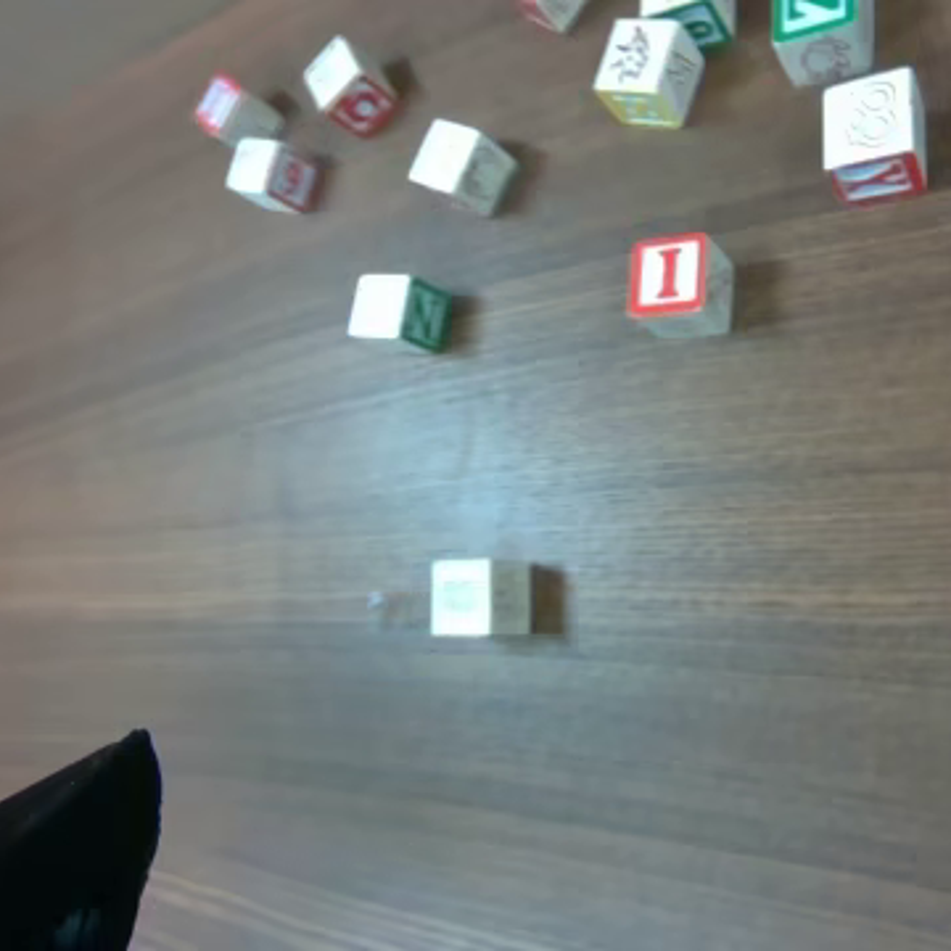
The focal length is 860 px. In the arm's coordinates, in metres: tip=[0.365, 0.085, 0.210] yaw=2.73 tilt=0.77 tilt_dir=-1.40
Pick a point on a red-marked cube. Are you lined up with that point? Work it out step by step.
Red-marked cube: pixel (680, 265)
Where the gripper would land if lowered vertically: (882, 689)
Error right in the picture ≈ -0.057 m
Error up in the picture ≈ 0.152 m
Picture right, in the arm's axes = (cos(yaw), sin(yaw)) = (cos(2.73), sin(2.73)) = (-0.916, 0.400)
Picture up, in the arm's axes = (-sin(yaw), cos(yaw)) = (-0.400, -0.916)
Move = error right · picture right + error up · picture up = -0.057 · (-0.916, 0.400) + 0.152 · (-0.400, -0.916) = (-0.009, -0.162) m
Goal = tip + move = (0.365, 0.085) + (-0.009, -0.162) = (0.356, -0.077) m
Distance to move = √((-0.009)² + (-0.162)²) = 0.162 m
Lined up (within 0.02 m)? 0.162 ≥ 0.02, so no
